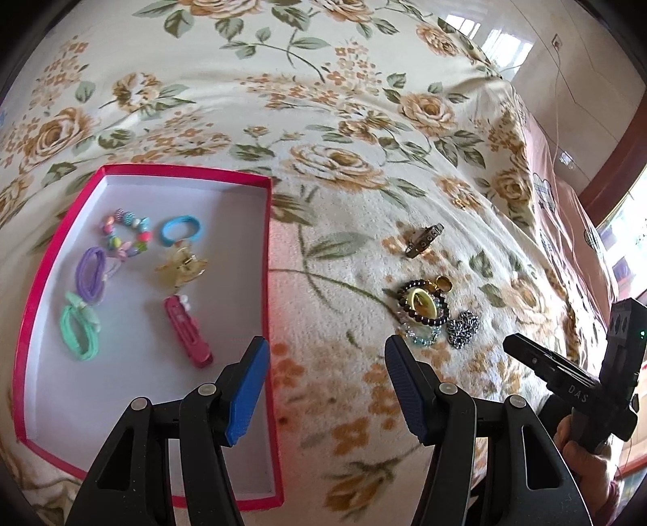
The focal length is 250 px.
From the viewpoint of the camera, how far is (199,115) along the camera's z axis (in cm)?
31.5

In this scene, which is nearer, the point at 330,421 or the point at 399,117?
the point at 330,421

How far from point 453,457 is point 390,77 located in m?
0.677

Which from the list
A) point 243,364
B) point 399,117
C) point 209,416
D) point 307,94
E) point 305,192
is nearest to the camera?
point 209,416

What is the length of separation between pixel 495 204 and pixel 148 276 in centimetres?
73.8

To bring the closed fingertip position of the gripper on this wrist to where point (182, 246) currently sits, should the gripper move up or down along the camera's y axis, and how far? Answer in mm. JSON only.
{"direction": "up", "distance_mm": 58}

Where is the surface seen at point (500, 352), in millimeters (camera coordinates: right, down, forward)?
(205, 89, 234)

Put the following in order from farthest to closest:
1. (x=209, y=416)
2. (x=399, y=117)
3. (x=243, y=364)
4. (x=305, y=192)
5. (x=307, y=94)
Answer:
(x=399, y=117)
(x=307, y=94)
(x=305, y=192)
(x=243, y=364)
(x=209, y=416)

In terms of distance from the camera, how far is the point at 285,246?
0.241 m

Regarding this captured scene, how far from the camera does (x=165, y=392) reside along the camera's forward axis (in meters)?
0.134

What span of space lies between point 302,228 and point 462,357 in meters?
0.217

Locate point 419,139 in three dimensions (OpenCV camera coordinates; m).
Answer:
(0.225, -0.337, 0.517)

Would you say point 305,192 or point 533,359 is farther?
point 305,192

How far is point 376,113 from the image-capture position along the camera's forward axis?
48.5 cm

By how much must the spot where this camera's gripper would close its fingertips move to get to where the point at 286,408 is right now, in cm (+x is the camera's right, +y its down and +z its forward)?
(-2.9, 5.8, 2.6)

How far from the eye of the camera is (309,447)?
144 millimetres

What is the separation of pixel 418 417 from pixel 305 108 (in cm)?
51.1

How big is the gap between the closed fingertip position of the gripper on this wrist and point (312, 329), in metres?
0.069

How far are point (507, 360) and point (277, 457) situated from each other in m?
0.267

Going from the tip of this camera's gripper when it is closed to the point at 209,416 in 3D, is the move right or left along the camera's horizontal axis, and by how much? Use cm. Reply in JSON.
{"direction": "left", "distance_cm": 3.7}

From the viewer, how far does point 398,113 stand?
507 mm

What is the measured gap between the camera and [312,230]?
0.862 ft

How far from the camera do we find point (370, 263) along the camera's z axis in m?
0.260

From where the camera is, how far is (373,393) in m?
0.177

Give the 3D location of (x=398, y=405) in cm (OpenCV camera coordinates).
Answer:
(5.6, 10.2, 17.4)

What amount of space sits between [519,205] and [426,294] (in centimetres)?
54.9

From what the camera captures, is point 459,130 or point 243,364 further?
point 459,130
